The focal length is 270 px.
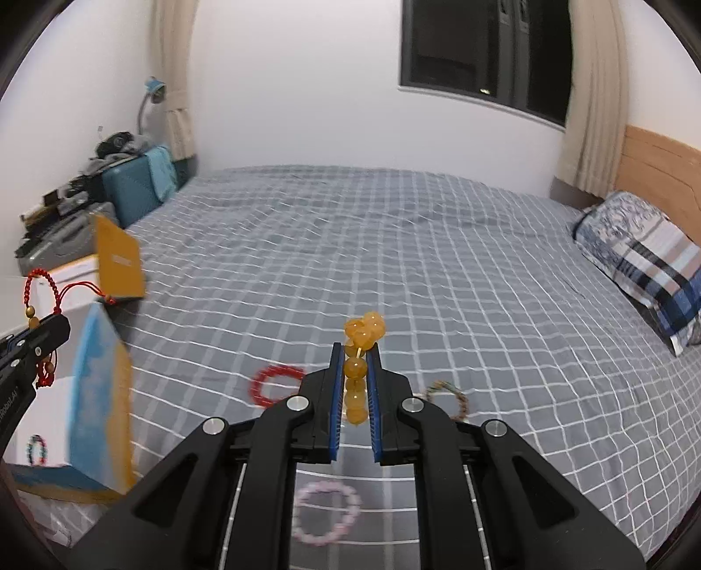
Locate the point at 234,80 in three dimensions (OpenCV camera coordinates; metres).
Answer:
(-0.547, -0.902, 0.841)

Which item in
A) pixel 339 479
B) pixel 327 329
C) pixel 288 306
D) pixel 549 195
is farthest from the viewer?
pixel 549 195

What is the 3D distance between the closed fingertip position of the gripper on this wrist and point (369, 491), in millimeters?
184

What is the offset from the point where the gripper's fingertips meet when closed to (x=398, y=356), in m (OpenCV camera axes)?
(0.054, 0.062, 0.232)

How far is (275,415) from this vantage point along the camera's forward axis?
0.07 metres

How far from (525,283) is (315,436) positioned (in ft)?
2.07

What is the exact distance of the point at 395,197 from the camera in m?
0.88

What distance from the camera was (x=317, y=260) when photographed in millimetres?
587

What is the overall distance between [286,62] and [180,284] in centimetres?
98.6

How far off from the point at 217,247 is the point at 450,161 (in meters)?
0.94

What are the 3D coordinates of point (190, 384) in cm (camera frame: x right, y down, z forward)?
(-21.9, 12.8, 28.4)

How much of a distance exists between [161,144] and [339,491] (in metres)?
1.44

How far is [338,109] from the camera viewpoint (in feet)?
3.04

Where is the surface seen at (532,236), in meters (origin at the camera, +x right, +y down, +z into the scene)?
(0.592, -0.168, 0.770)

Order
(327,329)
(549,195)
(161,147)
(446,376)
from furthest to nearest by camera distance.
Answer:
(549,195)
(161,147)
(327,329)
(446,376)

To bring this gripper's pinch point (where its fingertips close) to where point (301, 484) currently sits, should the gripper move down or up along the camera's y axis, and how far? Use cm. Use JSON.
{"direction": "down", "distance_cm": 16.0}

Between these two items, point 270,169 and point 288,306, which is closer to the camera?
point 288,306

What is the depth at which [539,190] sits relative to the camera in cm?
101.3

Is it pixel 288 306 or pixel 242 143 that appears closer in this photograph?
pixel 288 306

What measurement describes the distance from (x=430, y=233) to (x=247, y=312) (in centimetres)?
54.0

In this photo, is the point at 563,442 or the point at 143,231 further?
the point at 143,231

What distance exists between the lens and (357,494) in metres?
0.21

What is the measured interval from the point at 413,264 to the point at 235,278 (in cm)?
38.4

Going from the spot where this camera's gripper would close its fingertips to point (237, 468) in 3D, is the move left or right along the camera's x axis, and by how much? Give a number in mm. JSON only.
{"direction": "left", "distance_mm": 35}

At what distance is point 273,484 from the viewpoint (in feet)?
0.14

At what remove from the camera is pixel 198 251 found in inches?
23.66

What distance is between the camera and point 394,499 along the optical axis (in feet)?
0.66
